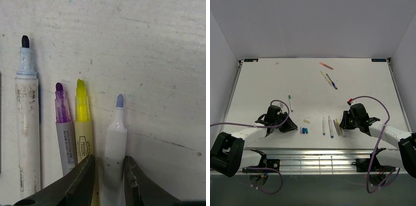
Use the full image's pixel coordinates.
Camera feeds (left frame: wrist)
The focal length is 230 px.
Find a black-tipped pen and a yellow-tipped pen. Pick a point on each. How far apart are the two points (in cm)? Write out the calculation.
Black-tipped pen: at (27, 109), depth ≈ 15.4 cm
Yellow-tipped pen: at (83, 124), depth ≈ 14.4 cm
Offset across the image ≈ 4.1 cm
Depth offset = 15.4 - 14.4 = 1.0 cm
Distance = √(offset across the image² + depth offset²) = √(4.1² + 1.0²) = 4.2 cm
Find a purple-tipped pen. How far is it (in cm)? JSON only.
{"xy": [63, 133], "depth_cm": 15.2}
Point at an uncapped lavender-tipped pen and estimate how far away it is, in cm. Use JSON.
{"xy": [114, 168], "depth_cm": 14.9}
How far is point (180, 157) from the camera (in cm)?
13.7
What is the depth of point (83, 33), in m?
0.138
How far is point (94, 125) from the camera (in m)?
0.152
